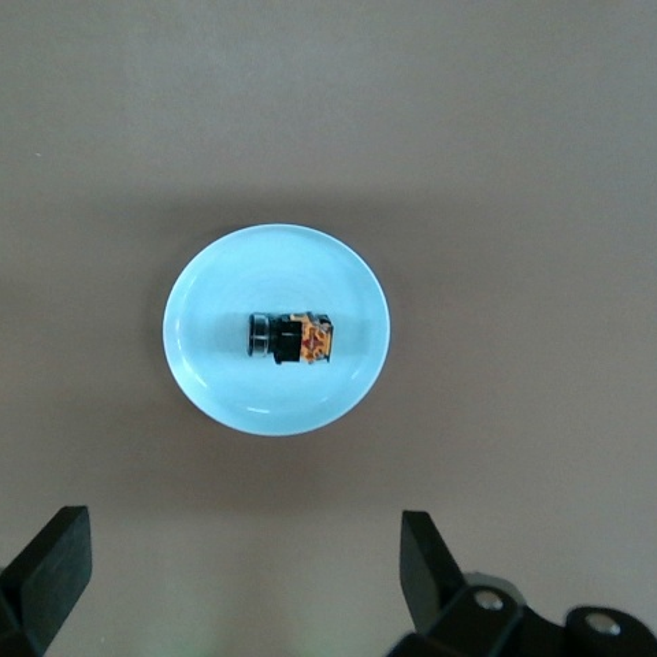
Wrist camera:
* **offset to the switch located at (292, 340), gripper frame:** 0.019 m right, 0.021 m up and 0.268 m forward
